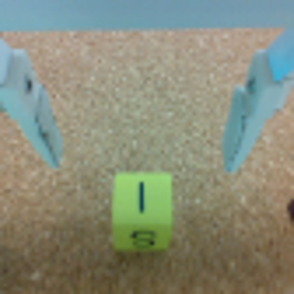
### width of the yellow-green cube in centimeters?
3.0

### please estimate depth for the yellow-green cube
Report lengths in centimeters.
20.3

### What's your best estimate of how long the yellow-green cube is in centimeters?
4.5

